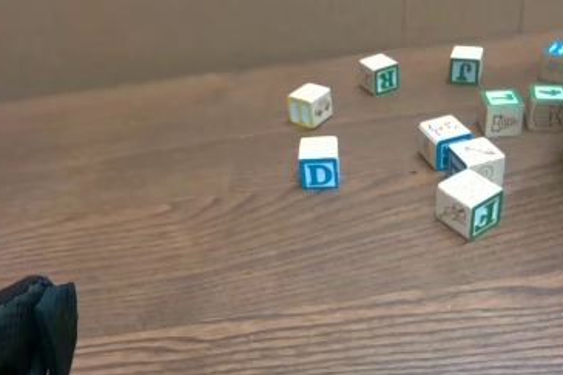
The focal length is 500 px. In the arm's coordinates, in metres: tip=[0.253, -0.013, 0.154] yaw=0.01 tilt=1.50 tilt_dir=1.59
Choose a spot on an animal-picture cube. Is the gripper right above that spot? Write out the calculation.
Animal-picture cube: at (380, 67)
Spot straight below the gripper: below the image
Gap right in the image ≈ 0.063 m
Gap up in the image ≈ 0.406 m
Image right, in the arm's axes = (cos(yaw), sin(yaw)) = (cos(0.01), sin(0.01)) = (1.000, 0.010)
Image up, in the arm's axes = (-sin(yaw), cos(yaw)) = (-0.010, 1.000)
Move = gap right × image right + gap up × image up = 0.063 × (1.000, 0.010) + 0.406 × (-0.010, 1.000) = (0.059, 0.407) m
Target = tip + move = (0.253, -0.013) + (0.059, 0.407) = (0.312, 0.394) m
Length of the move = √(0.059² + 0.407²) = 0.411 m
Lined up (within 0.02 m)? 0.411 ≥ 0.02, so no
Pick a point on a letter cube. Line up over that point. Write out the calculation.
Letter cube: at (468, 195)
Spot straight below the gripper: below the image
Gap right in the image ≈ 0.094 m
Gap up in the image ≈ 0.195 m
Image right, in the arm's axes = (cos(yaw), sin(yaw)) = (cos(0.01), sin(0.01)) = (1.000, 0.010)
Image up, in the arm's axes = (-sin(yaw), cos(yaw)) = (-0.010, 1.000)
Move = gap right × image right + gap up × image up = 0.094 × (1.000, 0.010) + 0.195 × (-0.010, 1.000) = (0.092, 0.196) m
Target = tip + move = (0.253, -0.013) + (0.092, 0.196) = (0.345, 0.183) m
Length of the move = √(0.092² + 0.196²) = 0.217 m
Already lined up (within 0.02 m)? 0.217 ≥ 0.02, so no
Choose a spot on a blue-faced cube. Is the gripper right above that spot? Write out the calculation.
Blue-faced cube: at (318, 148)
Spot straight below the gripper: below the image
Gap right in the image ≈ -0.001 m
Gap up in the image ≈ 0.261 m
Image right, in the arm's axes = (cos(yaw), sin(yaw)) = (cos(0.01), sin(0.01)) = (1.000, 0.010)
Image up, in the arm's axes = (-sin(yaw), cos(yaw)) = (-0.010, 1.000)
Move = gap right × image right + gap up × image up = -0.001 × (1.000, 0.010) + 0.261 × (-0.010, 1.000) = (-0.004, 0.261) m
Target = tip + move = (0.253, -0.013) + (-0.004, 0.261) = (0.249, 0.248) m
Length of the move = √((-0.004)² + 0.261²) = 0.261 m
Lined up (within 0.02 m)? 0.261 ≥ 0.02, so no
